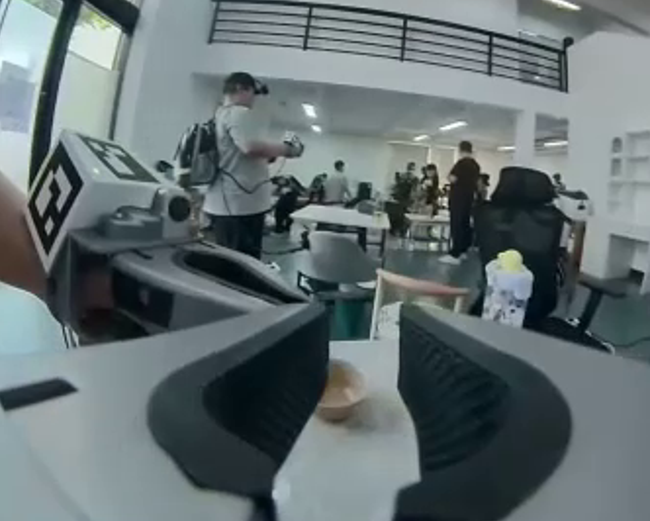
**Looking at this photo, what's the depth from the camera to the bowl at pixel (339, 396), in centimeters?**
51.2 centimeters from the camera.

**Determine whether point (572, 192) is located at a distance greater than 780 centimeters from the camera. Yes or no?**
no

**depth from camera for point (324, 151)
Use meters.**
About 6.109 meters.

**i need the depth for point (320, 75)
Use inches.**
139.6 inches or so.

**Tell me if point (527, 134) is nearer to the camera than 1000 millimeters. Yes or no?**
no

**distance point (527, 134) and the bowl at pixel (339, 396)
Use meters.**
I get 4.881 meters.

